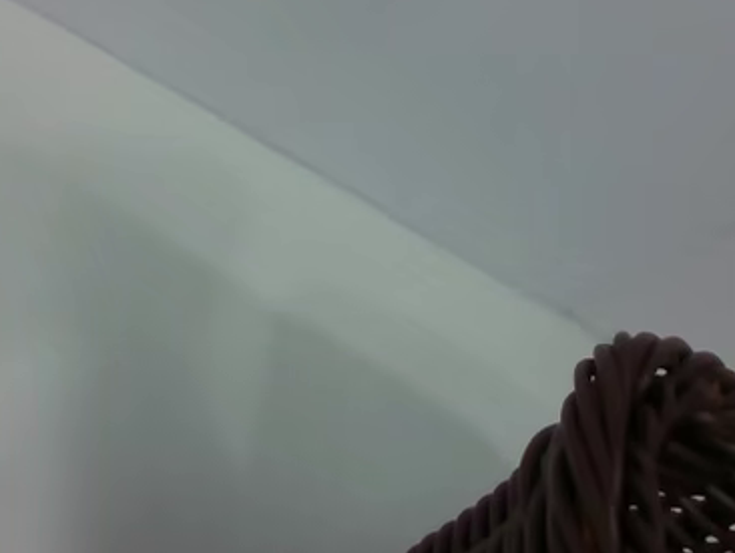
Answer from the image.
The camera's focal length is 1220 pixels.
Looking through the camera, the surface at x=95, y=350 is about 36.8 cm away.
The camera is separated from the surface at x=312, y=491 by 41.5 cm.
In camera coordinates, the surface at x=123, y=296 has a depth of 39.1 cm.
